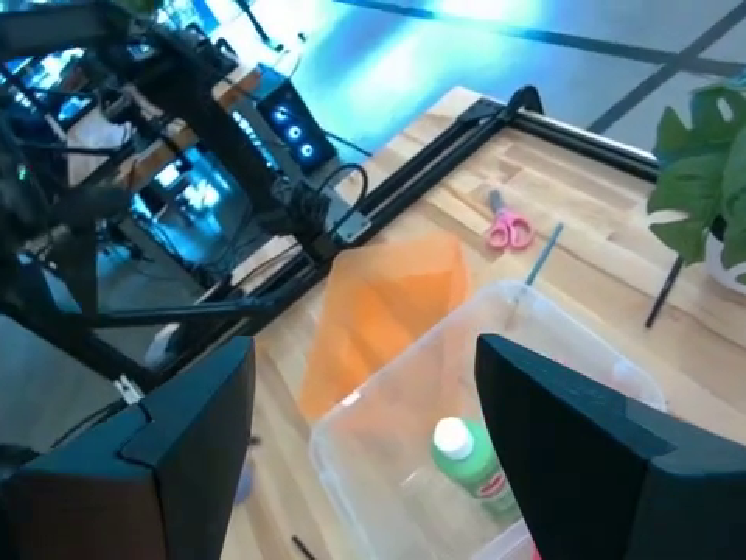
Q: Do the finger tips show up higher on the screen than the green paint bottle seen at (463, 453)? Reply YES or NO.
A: YES.
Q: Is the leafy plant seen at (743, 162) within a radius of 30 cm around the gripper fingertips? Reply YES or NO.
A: NO
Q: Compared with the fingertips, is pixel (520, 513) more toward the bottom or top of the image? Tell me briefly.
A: Pixel (520, 513) is closer to the bottom edge than the fingertips.
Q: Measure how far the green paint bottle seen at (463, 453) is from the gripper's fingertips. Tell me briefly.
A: Distance is 32.0 cm.
